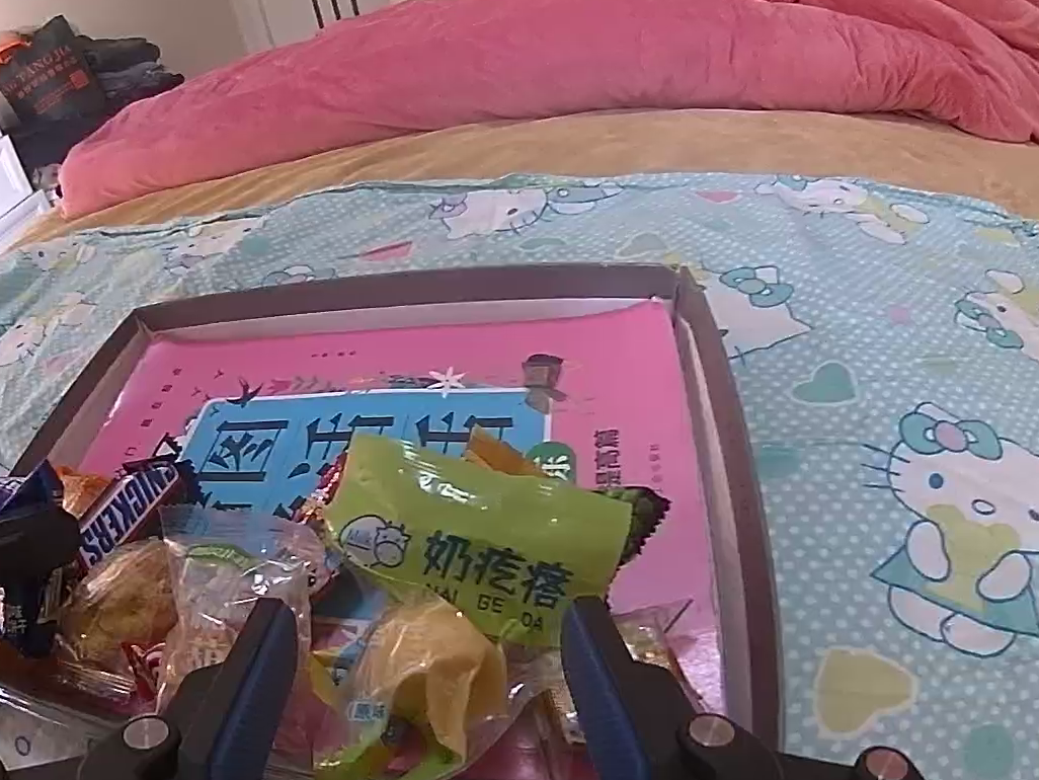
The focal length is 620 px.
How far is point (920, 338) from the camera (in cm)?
22.6
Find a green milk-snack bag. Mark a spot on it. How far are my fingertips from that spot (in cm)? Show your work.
Where the fingertips would meet: at (439, 621), depth ≈ 12.9 cm
Green milk-snack bag: at (504, 544), depth ≈ 14.8 cm
Ahead = object depth - fingertip depth = 14.8 - 12.9 = 1.9 cm
Right of the fingertips ≈ 1.6 cm
Down from the fingertips ≈ -1.4 cm
Total distance = √(ahead² + right² + down²) = √(1.9² + 1.6² + (-1.4)²) = 2.9 cm
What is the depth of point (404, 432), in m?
0.25
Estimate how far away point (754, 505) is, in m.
0.17
